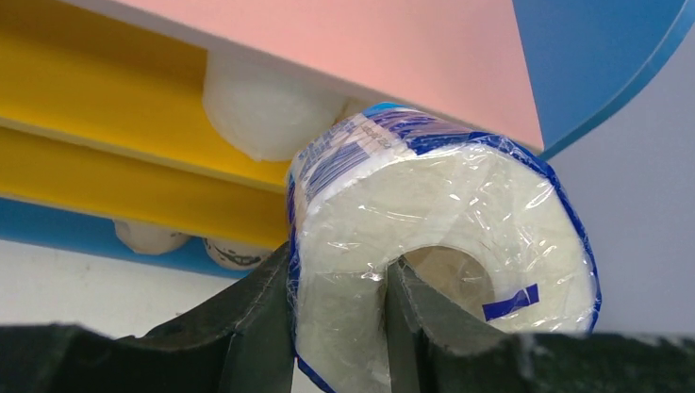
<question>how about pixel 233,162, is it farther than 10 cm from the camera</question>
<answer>Yep</answer>
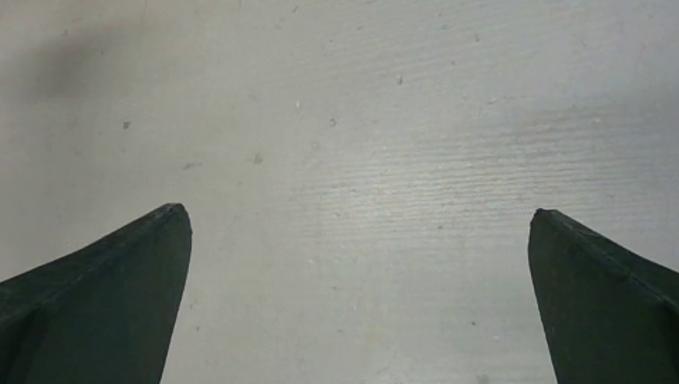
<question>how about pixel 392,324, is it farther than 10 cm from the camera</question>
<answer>Yep</answer>
